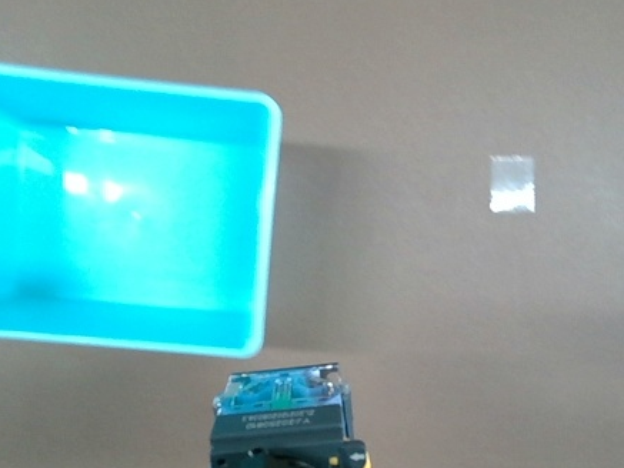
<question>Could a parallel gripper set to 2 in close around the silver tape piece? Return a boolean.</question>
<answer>true</answer>
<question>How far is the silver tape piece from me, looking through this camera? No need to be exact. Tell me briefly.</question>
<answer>12 in, roughly.</answer>
